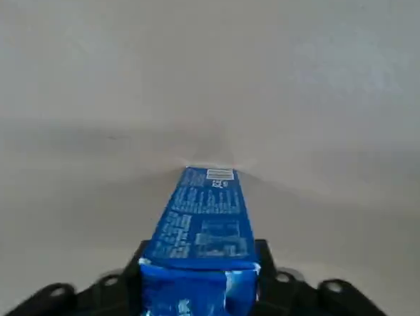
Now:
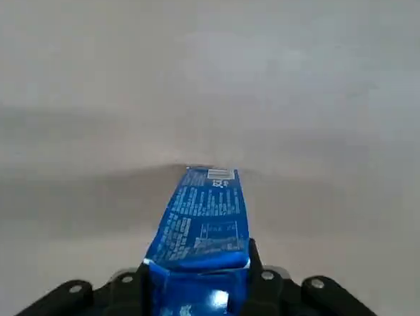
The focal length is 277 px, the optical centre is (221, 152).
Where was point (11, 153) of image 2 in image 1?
[167, 127]
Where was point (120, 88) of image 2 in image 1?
[276, 58]
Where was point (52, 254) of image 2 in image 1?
hidden
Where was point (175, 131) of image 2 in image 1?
[331, 106]
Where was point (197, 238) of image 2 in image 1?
moved
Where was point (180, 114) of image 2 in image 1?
[338, 87]
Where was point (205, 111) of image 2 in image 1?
[366, 83]
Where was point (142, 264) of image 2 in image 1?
on the gripper
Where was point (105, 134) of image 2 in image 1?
[257, 108]
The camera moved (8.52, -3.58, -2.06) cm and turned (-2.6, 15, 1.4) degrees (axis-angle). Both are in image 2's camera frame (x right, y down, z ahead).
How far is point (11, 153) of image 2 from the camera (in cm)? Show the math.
Match in image 1: (167, 127)
Lens distortion: small
Corrected for the turn = (167, 127) rotated by (2.6, -15, -1.4) degrees = (84, 114)
Parallax in x = 84 − 11 = 73 px
Pixels from centre = 84 − 221 = -137 px
Depth = (focal length × move right − pixels from centre × move ahead) ÷ parallax = (277 × 8.52 − (-137) × (-2.06)) ÷ 73 = (2360.04 − 282.22) ÷ 73 = 2077.82 ÷ 73 = 28.5 cm
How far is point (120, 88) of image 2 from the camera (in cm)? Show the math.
Match in image 1: (276, 58)
Lens distortion: small
Corrected for the turn = (276, 58) rotated by (2.6, -15, -1.4) degrees = (201, 45)
Parallax in x = 201 − 120 = 81 px
Pixels from centre = 201 − 221 = -20 px
Depth = (focal length × move right − pixels from centre × move ahead) ÷ parallax = (277 × 8.52 − (-20) × (-2.06)) ÷ 81 = (2360.04 − 41.2) ÷ 81 = 2318.84 ÷ 81 = 28.6 cm
